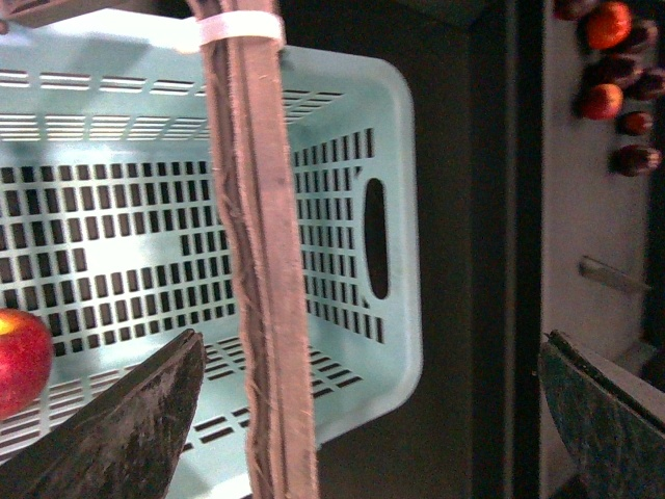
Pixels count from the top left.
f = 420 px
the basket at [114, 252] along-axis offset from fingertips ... 0.244 metres
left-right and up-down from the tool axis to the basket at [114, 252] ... left: 0.206 metres; down: 0.118 metres
